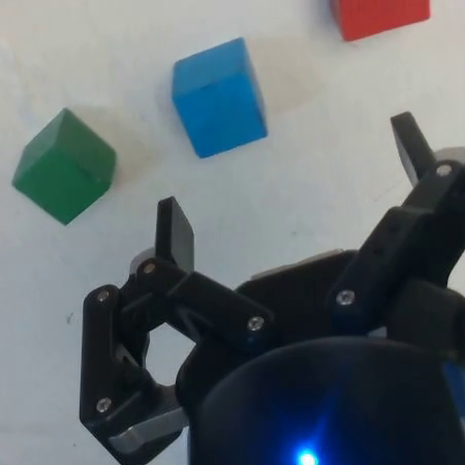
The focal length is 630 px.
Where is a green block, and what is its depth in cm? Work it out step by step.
Position in the image: (64, 173)
Edges: (36, 203), (95, 135)
Apparent size = sqrt((95 - 36)^2 + (203 - 135)^2) = 90 px
Physical size: about 6.6 cm
Distance from the camera = focal length * physical size / apparent size = 630 * 6.6 / 90 = 46.2 cm
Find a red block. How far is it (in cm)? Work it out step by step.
Position in the image: (361, 18)
Edges: (338, 20), (421, 20)
Apparent size = 421 - 338 = 83 px
Physical size: about 4.4 cm
Distance from the camera = focal length * physical size / apparent size = 630 * 4.4 / 83 = 33.4 cm
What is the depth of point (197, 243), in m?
0.531
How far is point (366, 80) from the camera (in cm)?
43.4
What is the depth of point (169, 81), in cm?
43.5
